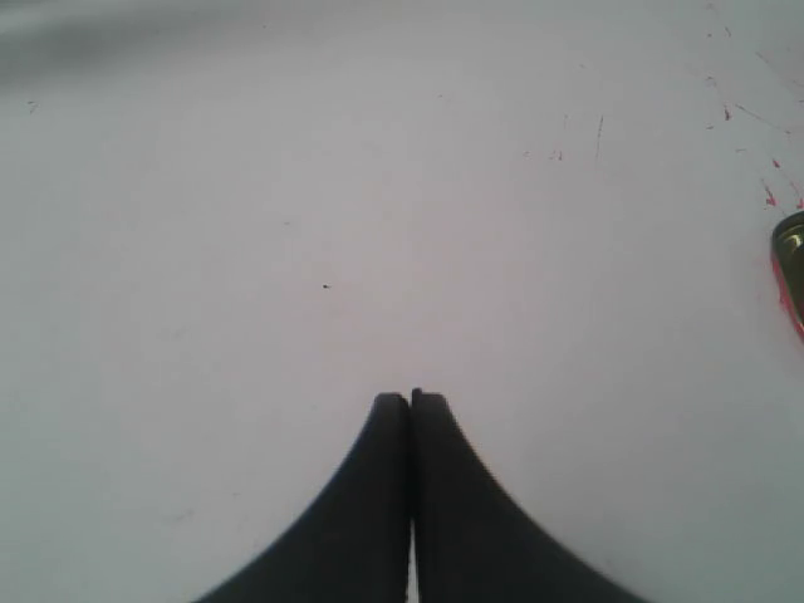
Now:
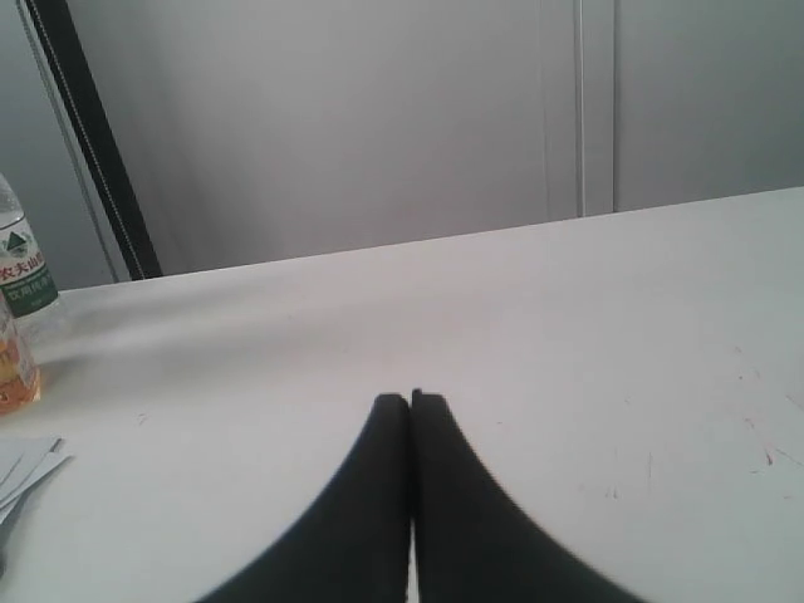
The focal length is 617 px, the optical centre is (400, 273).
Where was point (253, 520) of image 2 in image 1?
[171, 198]
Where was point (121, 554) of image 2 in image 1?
[26, 235]
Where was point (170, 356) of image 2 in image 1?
[58, 36]
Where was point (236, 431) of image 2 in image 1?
[145, 113]
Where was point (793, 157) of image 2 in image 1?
out of view
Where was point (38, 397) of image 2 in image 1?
out of view
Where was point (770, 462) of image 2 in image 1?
[728, 117]
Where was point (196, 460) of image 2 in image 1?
[101, 143]
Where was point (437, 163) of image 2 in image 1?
out of view
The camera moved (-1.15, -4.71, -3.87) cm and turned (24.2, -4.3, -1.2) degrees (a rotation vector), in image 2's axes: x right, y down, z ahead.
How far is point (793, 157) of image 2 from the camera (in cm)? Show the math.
In image 1: out of view, so can't triangulate
Estimated depth ≈ 100.6 cm
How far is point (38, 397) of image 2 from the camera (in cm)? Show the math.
In image 1: out of view, so can't triangulate
Estimated depth ≈ 54.3 cm
